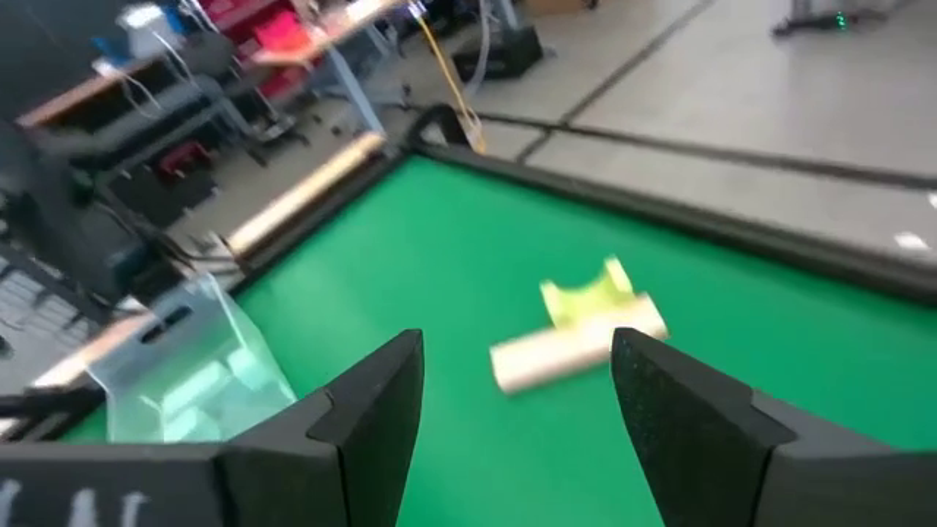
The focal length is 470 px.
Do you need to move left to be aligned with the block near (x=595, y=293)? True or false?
false
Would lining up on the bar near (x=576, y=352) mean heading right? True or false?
true
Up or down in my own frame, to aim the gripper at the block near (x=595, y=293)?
Move the gripper down.
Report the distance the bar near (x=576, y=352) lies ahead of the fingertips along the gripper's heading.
The bar near (x=576, y=352) is 18.8 cm ahead.
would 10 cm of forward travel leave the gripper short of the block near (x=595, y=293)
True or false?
true
